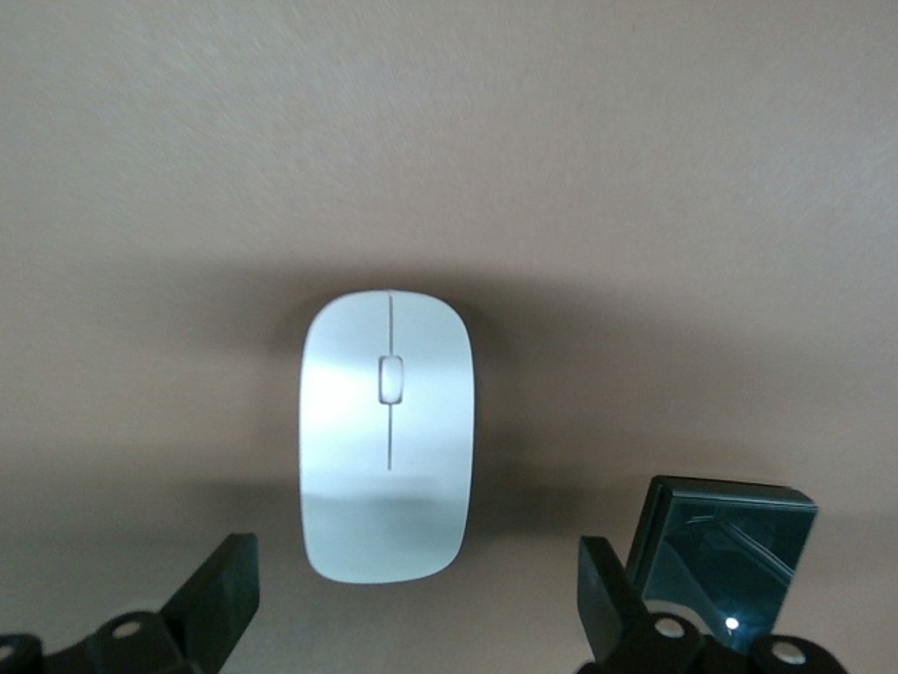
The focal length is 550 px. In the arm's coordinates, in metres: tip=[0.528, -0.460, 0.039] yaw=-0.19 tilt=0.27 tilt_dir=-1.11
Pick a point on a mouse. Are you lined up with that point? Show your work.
Mouse: at (386, 435)
Where the gripper would land: (413, 514)
Offset right in the image ≈ -0.008 m
Offset up in the image ≈ 0.029 m
Image right, in the arm's axes = (cos(yaw), sin(yaw)) = (cos(-0.19), sin(-0.19)) = (0.982, -0.189)
Image up, in the arm's axes = (-sin(yaw), cos(yaw)) = (0.189, 0.982)
Move = offset right * image right + offset up * image up = -0.008 * (0.982, -0.189) + 0.029 * (0.189, 0.982) = (-0.002, 0.030) m
New position = tip + move = (0.528, -0.460) + (-0.002, 0.030) = (0.526, -0.430) m
Length of the move = sqrt((-0.002)^2 + 0.030^2) = 0.030 m
Lined up (within 0.02 m)? 0.030 >= 0.02, so no
